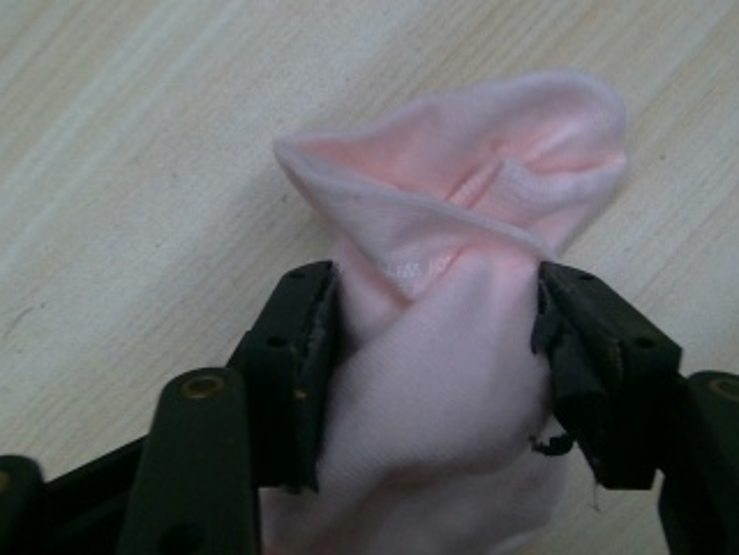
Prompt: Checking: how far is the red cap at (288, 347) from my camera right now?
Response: I can't find the red cap in this picture.

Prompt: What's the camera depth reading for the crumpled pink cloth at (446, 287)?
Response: Approx. 92 mm.

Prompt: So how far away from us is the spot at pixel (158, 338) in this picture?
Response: Approx. 117 mm.

